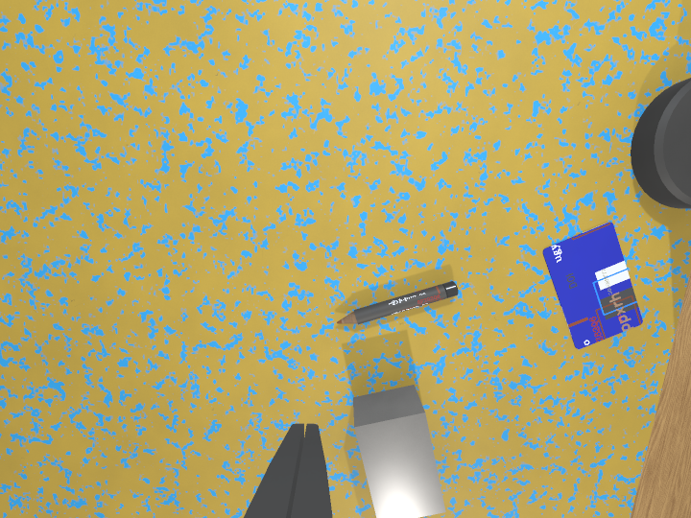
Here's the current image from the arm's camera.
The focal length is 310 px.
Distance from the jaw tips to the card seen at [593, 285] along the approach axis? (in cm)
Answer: 14.6 cm
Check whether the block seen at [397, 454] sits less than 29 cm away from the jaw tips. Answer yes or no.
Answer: yes
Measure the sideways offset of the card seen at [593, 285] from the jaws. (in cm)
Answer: right by 20.0 cm
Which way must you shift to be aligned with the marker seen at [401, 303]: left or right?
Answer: right
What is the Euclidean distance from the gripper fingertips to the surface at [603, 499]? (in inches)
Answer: 12.8 in
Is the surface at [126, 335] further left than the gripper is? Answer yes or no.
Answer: yes
